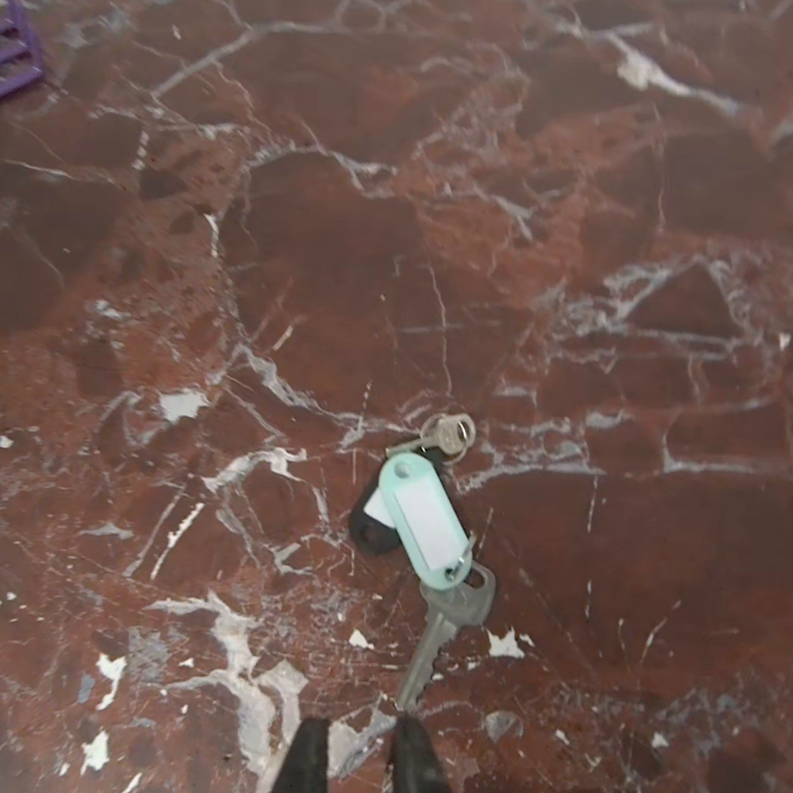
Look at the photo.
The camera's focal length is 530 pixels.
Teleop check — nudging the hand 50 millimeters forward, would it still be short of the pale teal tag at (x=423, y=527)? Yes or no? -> yes
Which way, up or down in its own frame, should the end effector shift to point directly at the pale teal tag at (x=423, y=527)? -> down
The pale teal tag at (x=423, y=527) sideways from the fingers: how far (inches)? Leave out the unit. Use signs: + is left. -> -1.1
